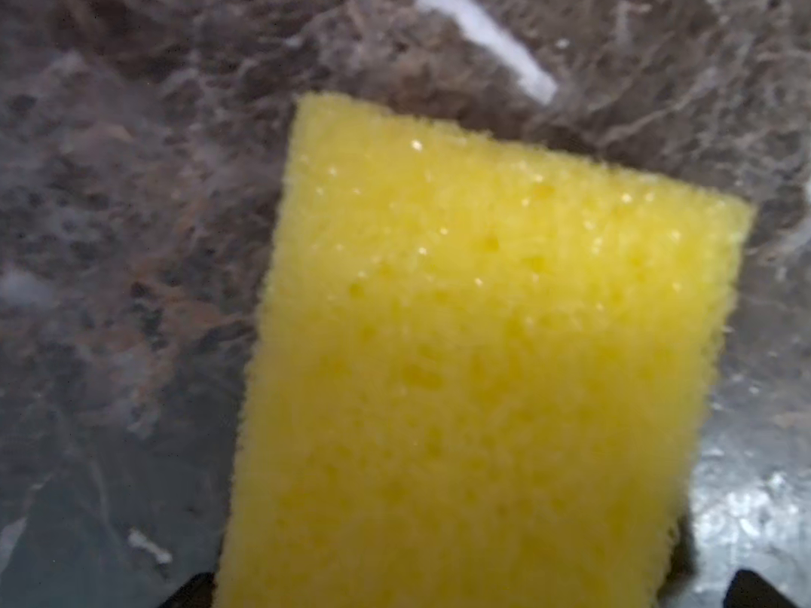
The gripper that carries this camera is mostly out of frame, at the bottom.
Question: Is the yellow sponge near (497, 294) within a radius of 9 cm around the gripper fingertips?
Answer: yes

